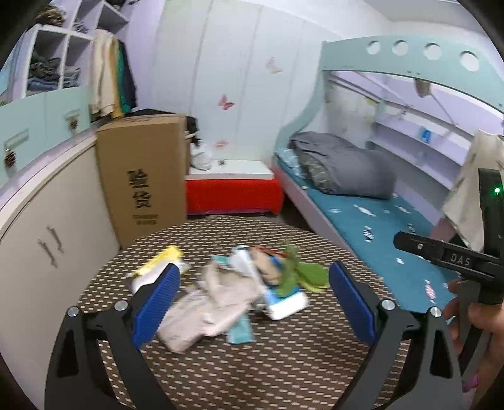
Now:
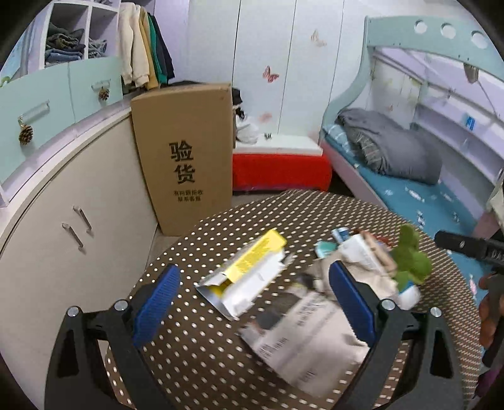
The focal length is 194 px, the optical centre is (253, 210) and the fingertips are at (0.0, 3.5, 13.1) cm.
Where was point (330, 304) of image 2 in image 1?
[206, 298]
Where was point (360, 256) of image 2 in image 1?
[239, 266]
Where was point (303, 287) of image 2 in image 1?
[195, 286]
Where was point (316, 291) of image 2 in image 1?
[202, 289]
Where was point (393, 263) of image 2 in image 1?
[276, 272]
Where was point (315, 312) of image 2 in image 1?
[194, 301]
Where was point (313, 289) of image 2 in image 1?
[200, 288]
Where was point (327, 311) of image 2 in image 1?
[201, 301]
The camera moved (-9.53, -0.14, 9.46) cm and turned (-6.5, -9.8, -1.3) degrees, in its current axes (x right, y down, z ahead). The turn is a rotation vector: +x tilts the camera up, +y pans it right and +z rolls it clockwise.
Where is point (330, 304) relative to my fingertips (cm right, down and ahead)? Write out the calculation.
Match in image 1: (206, 298)
Lens distortion: too large to triangulate
Depth by eye ≈ 15.2 cm
Right of the camera ≈ 7.0 cm
Down from the camera ≈ 8.6 cm
Offset = (right, down, depth) - fingertips = (7.0, 8.6, 15.2) - (0.0, 3.5, 13.1) = (7.0, 5.1, 2.1) cm
Between the fingers? no
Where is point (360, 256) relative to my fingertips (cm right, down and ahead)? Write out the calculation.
Match in image 1: (239, 266)
Lens distortion: too large to triangulate
Depth by eye ≈ 19.6 cm
Right of the camera ≈ 12.4 cm
Down from the camera ≈ 5.3 cm
Offset = (right, down, depth) - fingertips = (12.4, 5.3, 19.6) - (0.0, 3.5, 13.1) = (12.4, 1.8, 6.5) cm
Between the fingers? no
